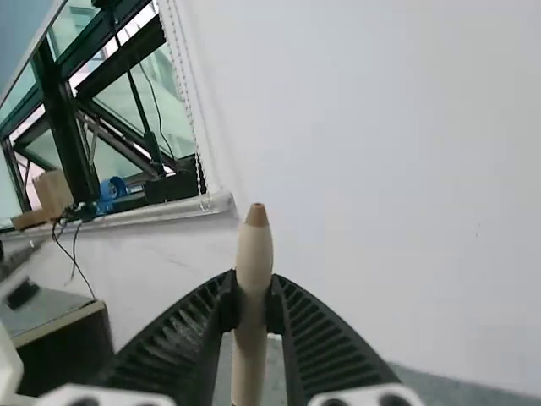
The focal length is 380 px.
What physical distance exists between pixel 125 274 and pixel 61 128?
536 millimetres

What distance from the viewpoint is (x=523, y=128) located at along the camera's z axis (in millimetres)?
361

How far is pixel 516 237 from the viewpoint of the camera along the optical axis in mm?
398

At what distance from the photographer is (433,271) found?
18.48 inches

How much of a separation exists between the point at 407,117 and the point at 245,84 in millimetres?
253

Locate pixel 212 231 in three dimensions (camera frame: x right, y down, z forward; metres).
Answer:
(-0.124, 0.053, 0.724)

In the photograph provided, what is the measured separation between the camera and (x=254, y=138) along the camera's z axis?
0.588 meters

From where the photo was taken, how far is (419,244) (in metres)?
0.468

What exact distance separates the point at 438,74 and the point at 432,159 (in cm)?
8.9

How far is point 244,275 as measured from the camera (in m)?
0.121

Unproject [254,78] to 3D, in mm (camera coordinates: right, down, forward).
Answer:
(-34, -182, 554)

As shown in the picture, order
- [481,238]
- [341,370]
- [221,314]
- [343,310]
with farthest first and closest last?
[343,310]
[481,238]
[221,314]
[341,370]

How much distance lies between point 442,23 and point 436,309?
333 millimetres

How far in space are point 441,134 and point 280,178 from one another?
243mm

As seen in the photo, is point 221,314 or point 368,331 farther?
point 368,331

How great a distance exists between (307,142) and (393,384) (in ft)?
1.528

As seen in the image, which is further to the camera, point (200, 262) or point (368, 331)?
point (200, 262)

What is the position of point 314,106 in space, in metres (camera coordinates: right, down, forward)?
(0.049, -0.128, 0.501)

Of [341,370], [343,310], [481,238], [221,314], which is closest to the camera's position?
[341,370]

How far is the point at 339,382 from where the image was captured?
0.081m

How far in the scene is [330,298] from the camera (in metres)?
0.589

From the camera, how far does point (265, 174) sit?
59.3 cm

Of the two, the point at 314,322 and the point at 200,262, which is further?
the point at 200,262
